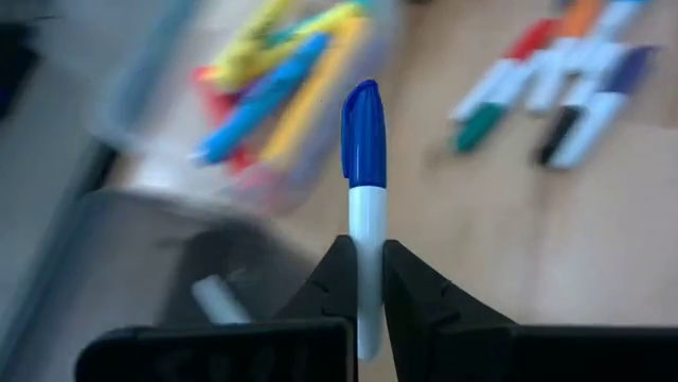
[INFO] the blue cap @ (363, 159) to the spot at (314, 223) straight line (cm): 13.5
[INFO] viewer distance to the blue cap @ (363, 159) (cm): 11.2
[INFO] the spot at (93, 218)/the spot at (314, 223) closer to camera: spot at (314, 223)
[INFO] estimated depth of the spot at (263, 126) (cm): 23.6
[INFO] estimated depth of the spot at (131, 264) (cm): 27.5
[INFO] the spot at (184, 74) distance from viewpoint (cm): 32.7
